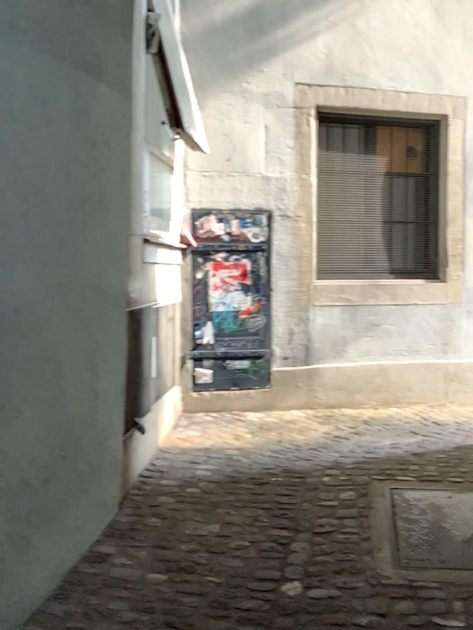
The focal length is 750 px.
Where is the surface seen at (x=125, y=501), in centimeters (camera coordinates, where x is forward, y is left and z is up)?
(368, 53, -89)

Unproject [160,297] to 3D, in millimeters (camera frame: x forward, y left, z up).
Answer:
(4601, 460, 104)

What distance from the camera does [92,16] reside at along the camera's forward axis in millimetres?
2992

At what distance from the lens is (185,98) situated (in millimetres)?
4466

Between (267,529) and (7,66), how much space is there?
2191 millimetres

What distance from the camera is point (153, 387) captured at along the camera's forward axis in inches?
172

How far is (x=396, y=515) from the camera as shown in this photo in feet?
11.5

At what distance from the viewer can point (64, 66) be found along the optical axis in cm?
277

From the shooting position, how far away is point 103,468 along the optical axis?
3.35 metres

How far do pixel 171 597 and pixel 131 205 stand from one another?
72.8 inches

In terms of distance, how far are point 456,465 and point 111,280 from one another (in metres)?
2.16

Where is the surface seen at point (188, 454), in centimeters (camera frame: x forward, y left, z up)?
(437, 27, -79)

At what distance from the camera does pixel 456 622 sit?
8.48 feet

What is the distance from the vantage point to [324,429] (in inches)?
191

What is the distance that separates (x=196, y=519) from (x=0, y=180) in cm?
185

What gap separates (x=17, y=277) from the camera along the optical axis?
2.48 meters
